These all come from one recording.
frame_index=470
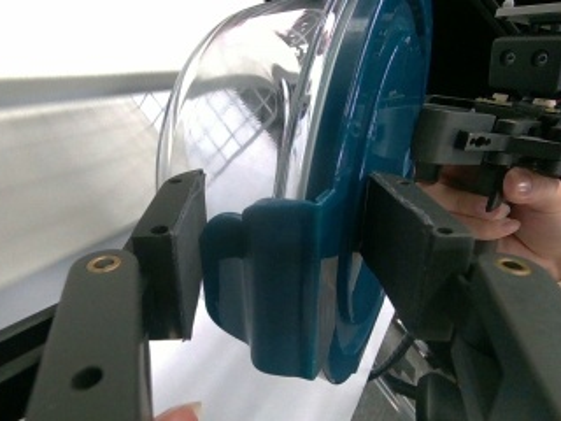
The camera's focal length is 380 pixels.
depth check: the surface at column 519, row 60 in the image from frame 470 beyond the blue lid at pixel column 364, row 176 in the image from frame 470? Yes
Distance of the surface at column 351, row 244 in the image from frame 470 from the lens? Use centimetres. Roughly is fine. Somewhere near 11 cm.
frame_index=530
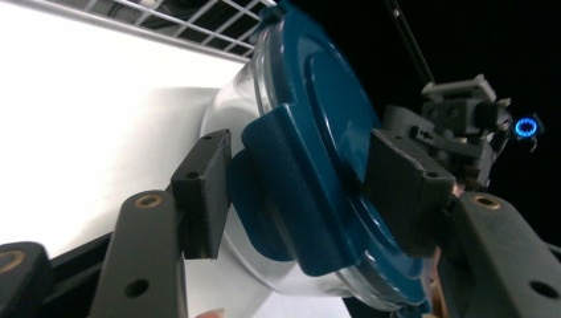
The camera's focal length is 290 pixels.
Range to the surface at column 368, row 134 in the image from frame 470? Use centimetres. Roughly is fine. Somewhere near 11 cm.
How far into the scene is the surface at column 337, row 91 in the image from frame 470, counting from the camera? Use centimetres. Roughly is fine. Maybe 10 cm.
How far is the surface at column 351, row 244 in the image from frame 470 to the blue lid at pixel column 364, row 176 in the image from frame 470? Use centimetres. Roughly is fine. Best guess: 2 cm.
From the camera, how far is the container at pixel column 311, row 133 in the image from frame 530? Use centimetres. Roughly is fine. The container at pixel column 311, row 133 in the image from frame 530 sits about 10 cm away.
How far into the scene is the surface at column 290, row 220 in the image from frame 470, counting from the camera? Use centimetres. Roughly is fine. Depth: 9 cm.
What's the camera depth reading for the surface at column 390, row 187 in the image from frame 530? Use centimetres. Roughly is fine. Roughly 9 cm.
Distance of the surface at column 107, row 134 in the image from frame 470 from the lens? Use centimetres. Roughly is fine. I'd say 37 cm.
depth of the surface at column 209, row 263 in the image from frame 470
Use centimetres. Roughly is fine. I'd say 11 cm.
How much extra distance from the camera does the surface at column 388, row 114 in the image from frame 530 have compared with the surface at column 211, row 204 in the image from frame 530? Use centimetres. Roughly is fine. About 10 cm further away.
